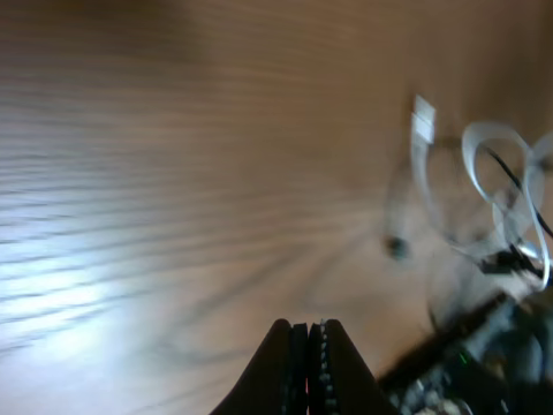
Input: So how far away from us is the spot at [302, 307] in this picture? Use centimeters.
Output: That's 25.5 cm.
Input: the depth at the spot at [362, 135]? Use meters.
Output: The spot at [362, 135] sits about 0.222 m away.
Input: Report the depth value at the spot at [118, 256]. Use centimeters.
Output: Maybe 16.4 cm.
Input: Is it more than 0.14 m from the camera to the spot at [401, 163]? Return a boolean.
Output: true
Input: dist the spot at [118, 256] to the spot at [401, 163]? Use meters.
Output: It comes to 0.188 m.
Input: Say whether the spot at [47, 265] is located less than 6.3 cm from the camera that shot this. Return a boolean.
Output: false
